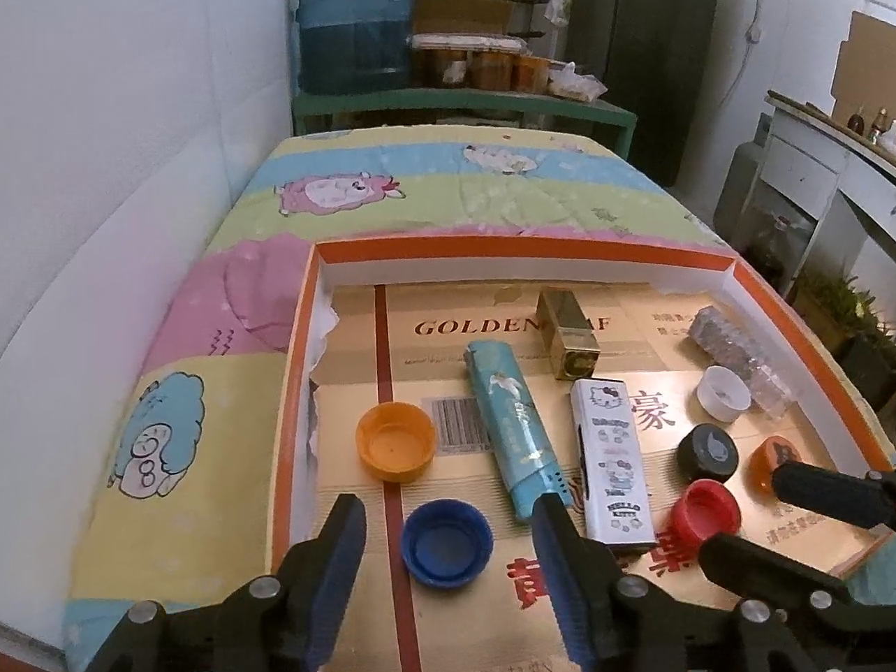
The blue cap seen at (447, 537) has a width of 1.2 in.
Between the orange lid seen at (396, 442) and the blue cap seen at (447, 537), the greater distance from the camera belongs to the orange lid.
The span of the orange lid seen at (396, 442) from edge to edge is 1.2 in.
